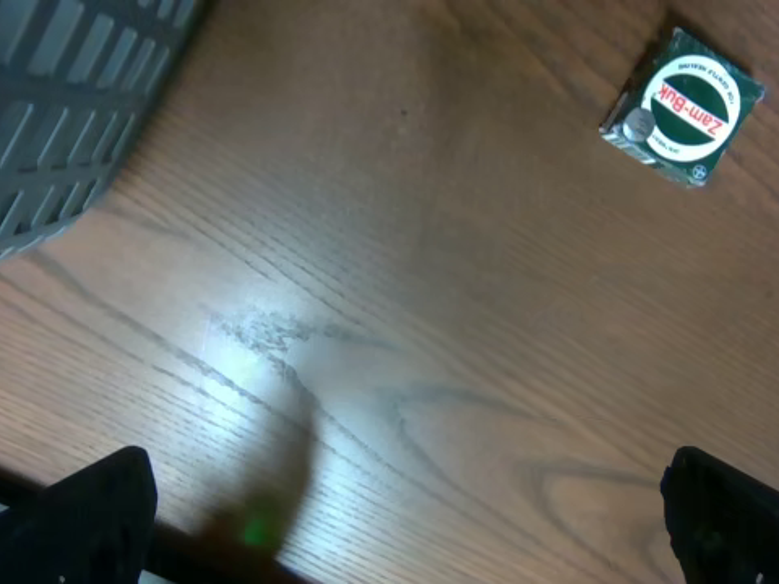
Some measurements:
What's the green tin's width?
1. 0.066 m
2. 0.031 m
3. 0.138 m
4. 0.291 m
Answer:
1
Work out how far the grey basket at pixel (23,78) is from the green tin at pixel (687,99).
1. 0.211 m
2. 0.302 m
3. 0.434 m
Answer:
2
